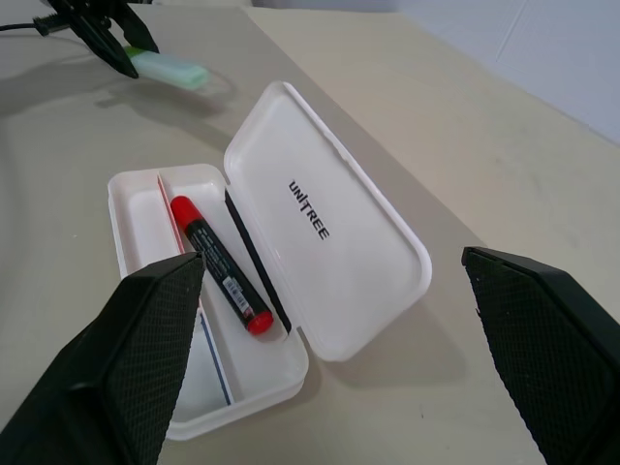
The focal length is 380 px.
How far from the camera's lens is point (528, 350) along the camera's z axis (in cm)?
7.4

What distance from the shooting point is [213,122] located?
0.398 meters

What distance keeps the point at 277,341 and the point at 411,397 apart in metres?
0.088

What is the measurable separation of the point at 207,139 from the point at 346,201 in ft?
0.657

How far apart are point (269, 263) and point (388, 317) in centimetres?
10.4

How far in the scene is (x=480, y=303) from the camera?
0.094 m

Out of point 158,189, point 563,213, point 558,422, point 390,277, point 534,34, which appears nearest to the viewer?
point 558,422

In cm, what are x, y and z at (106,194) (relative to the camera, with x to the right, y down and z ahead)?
(-15.7, -2.9, 30.1)

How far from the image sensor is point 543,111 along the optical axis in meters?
0.642

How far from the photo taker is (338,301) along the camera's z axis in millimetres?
236

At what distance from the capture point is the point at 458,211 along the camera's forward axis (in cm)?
39.8

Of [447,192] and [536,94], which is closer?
[447,192]

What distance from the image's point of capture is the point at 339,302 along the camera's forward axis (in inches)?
9.27

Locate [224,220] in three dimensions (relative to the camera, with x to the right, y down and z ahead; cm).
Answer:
(-6.5, -0.8, 30.8)

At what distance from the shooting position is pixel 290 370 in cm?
23.0

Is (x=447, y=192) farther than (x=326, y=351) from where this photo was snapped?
Yes

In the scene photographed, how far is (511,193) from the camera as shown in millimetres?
446

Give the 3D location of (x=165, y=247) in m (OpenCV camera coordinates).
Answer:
(-0.102, 0.012, 0.278)

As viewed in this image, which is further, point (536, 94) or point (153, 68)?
point (536, 94)

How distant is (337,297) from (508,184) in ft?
1.078

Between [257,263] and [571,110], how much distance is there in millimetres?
674

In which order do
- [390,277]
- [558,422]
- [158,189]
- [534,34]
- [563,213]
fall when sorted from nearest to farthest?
1. [558,422]
2. [390,277]
3. [158,189]
4. [563,213]
5. [534,34]

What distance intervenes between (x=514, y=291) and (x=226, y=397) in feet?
0.575
